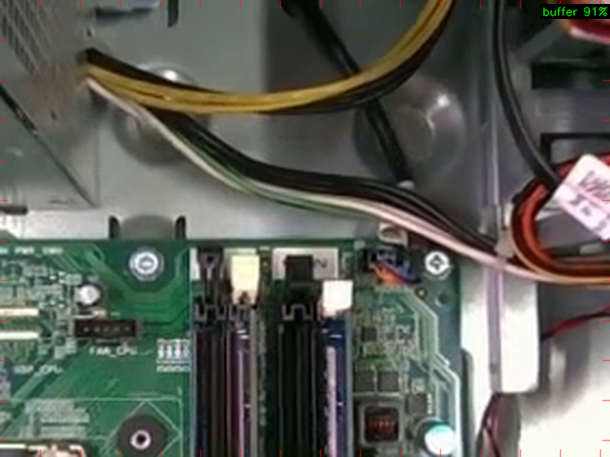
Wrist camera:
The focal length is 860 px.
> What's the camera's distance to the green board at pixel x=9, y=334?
Approximately 20.6 centimetres
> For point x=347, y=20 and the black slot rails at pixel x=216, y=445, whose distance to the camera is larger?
Point x=347, y=20
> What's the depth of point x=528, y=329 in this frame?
Approximately 23.0 centimetres
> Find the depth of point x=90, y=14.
Approximately 21.3 centimetres
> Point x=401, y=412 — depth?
Approximately 21.3 centimetres
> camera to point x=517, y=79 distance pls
Approximately 23.6 centimetres
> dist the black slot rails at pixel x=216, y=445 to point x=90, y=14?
Approximately 11.0 centimetres
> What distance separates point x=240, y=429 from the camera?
Approximately 20.2 centimetres
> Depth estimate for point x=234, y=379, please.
Approximately 19.5 centimetres
